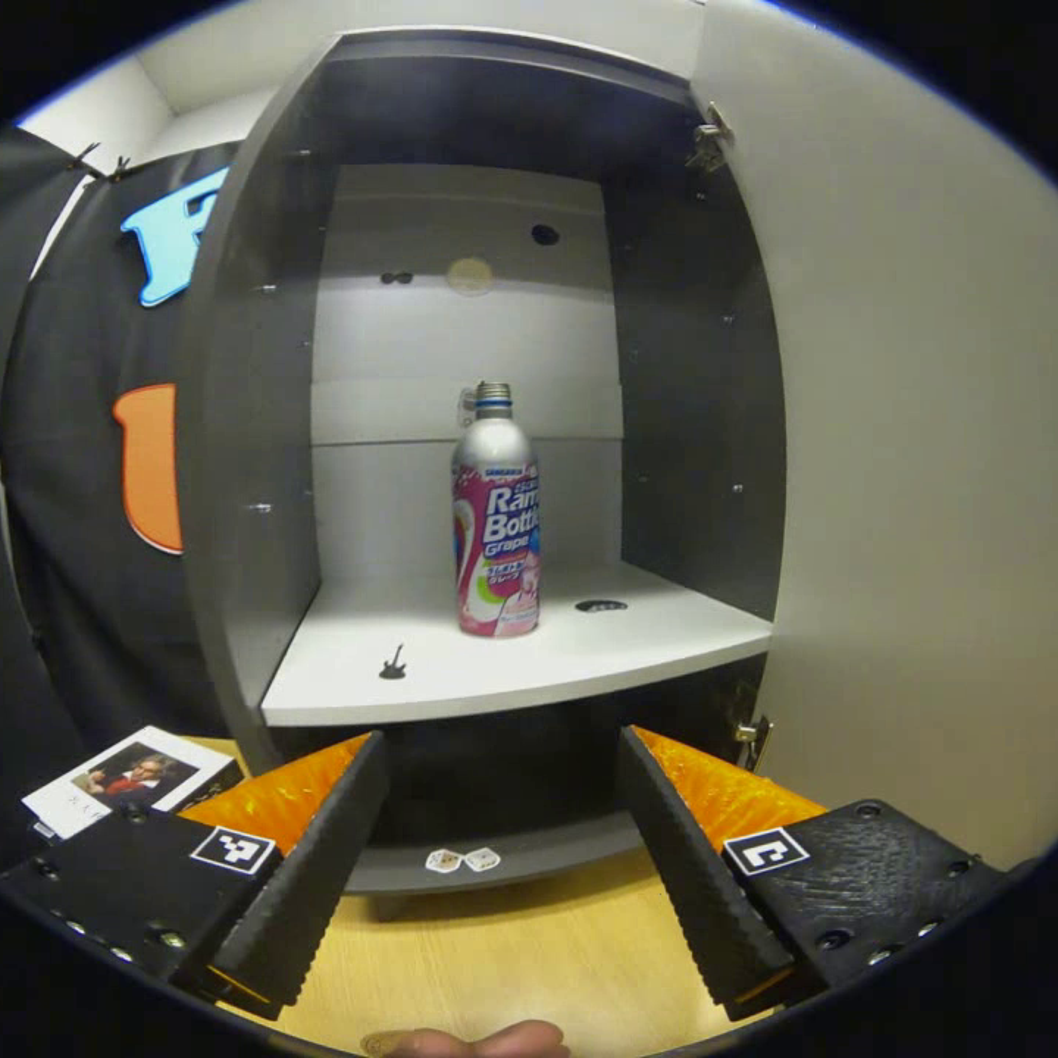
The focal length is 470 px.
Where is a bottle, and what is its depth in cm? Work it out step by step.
Pixel: (497, 475)
Edges: (453, 511), (536, 508)
Apparent size = sqrt((536 - 453)^2 + (511 - 508)^2) = 83 px
True size ≈ 5.5 cm
Distance from the camera = focal length * true size / apparent size = 470 * 5.5 / 83 = 31.1 cm
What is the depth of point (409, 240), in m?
0.421
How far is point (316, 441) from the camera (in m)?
0.426
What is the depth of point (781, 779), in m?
0.255
